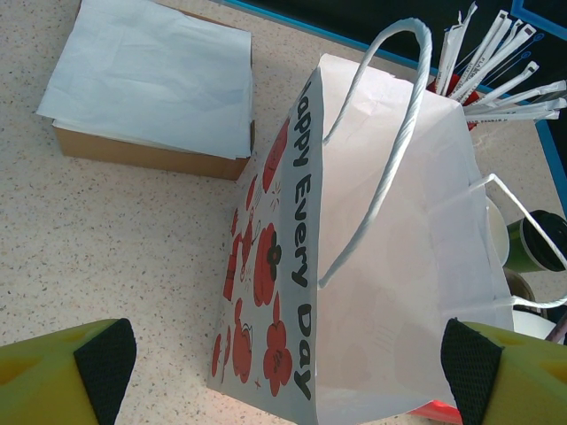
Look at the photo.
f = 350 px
A hand reaching in from which edge of the photo is less likely to knock the white handle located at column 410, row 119, left or right?
Answer: left
Pulling the white handle toward the side edge of the photo it's farthest from: left or right?
Answer: left
If something struck the tan box located at column 81, row 145 on its right as seen in the photo, would the tan box located at column 81, row 145 move toward the middle or the edge of the frame?
Answer: the edge
